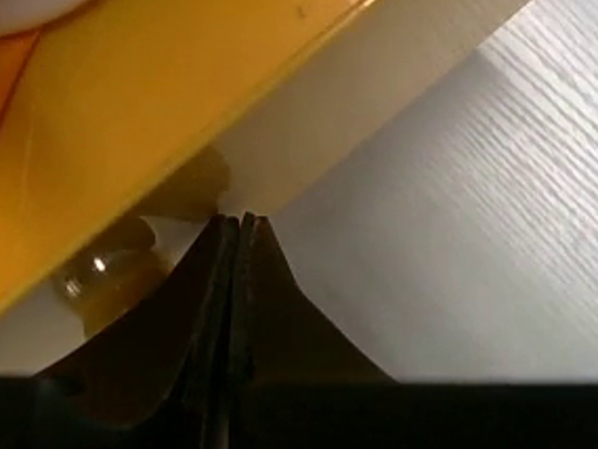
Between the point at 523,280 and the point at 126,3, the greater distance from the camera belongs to the point at 523,280.
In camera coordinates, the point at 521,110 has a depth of 267 millimetres.
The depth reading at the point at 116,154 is 190 millimetres.
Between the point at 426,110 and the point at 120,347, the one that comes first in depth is the point at 120,347.
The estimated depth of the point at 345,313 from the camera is 281 millimetres.
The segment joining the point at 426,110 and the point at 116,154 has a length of 121 millimetres.
